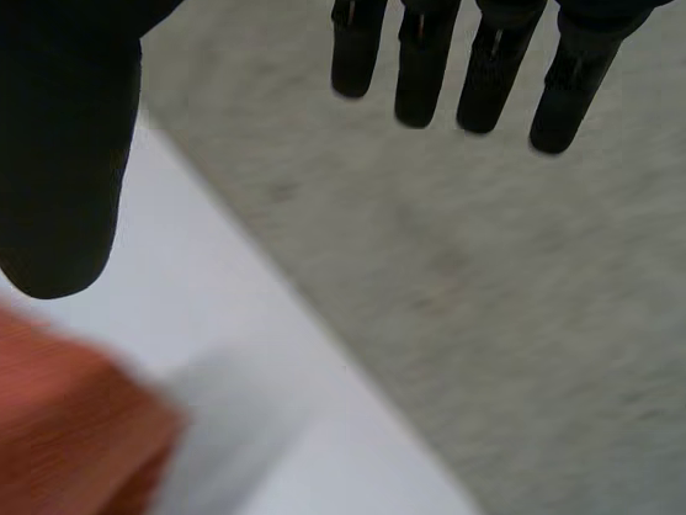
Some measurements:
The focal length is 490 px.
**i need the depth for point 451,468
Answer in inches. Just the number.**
21.4

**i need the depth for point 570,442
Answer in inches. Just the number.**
19.9

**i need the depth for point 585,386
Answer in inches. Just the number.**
19.4

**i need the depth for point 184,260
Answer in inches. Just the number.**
17.9

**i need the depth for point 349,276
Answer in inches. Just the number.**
21.6

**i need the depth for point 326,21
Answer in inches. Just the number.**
20.5

